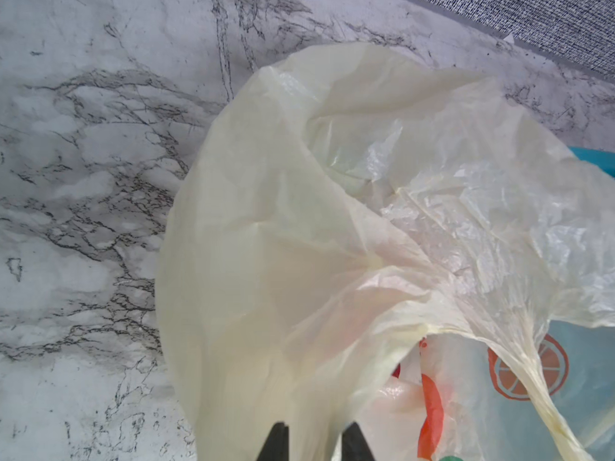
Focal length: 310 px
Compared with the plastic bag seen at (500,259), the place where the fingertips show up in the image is lower.
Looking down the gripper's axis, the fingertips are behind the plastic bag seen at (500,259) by 8.0cm.
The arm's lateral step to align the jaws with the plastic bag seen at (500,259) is 9.7cm right.
